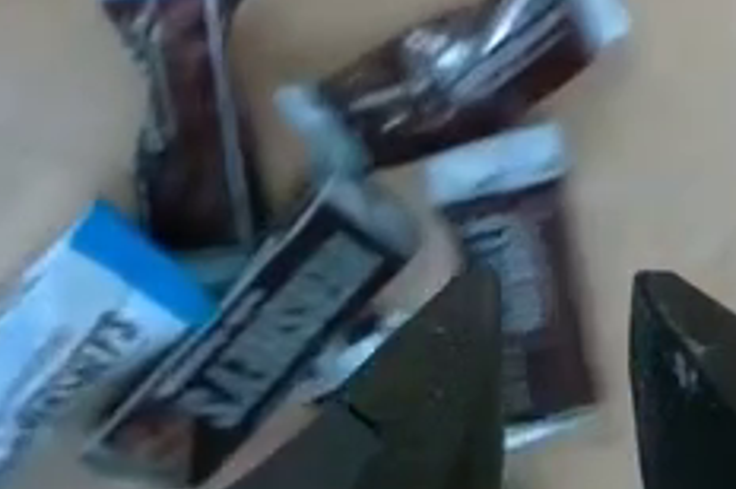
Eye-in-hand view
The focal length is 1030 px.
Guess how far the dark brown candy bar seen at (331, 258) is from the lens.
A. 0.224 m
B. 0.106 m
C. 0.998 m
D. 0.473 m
A
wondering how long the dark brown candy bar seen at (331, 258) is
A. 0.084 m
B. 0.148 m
A
